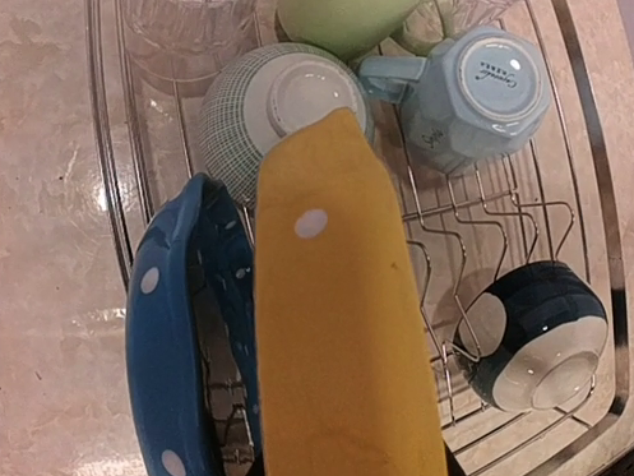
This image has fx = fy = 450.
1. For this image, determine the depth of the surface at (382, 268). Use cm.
7.9
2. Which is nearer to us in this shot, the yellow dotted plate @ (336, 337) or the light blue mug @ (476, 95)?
yellow dotted plate
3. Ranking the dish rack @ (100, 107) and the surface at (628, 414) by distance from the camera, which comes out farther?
surface at (628, 414)
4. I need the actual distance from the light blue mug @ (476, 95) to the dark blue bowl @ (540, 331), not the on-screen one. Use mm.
144
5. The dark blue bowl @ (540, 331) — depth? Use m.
0.244
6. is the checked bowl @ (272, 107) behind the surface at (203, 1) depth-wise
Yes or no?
yes
